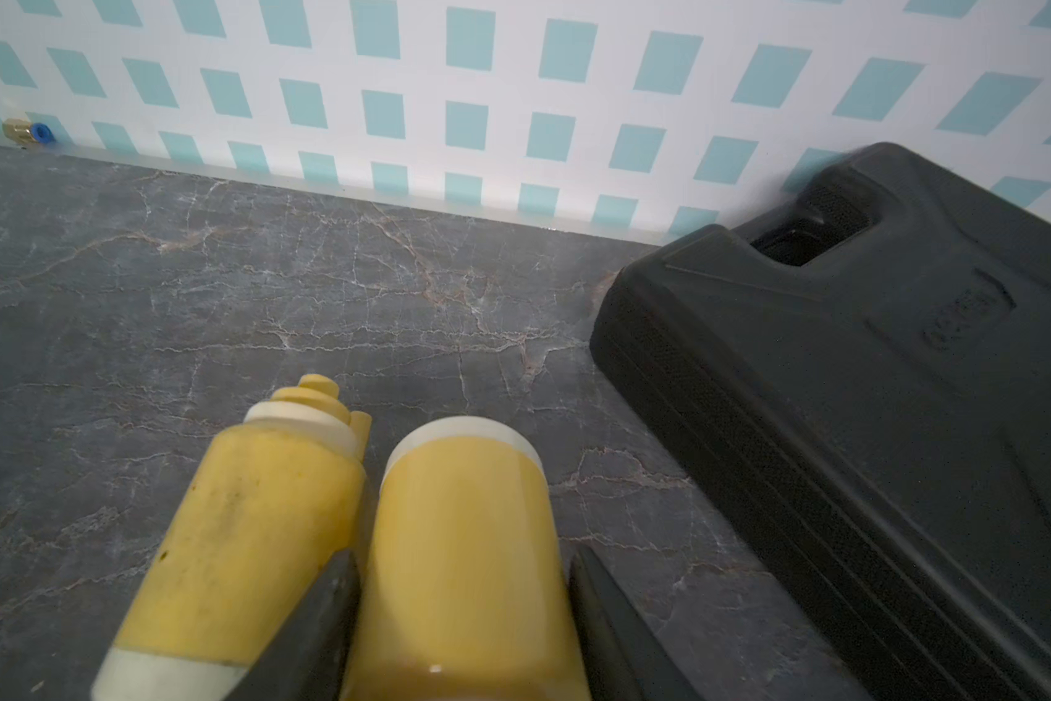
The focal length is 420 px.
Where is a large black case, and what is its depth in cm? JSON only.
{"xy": [836, 350], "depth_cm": 16.0}
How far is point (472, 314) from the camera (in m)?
0.248
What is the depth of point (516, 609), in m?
0.071
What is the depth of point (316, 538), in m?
0.104
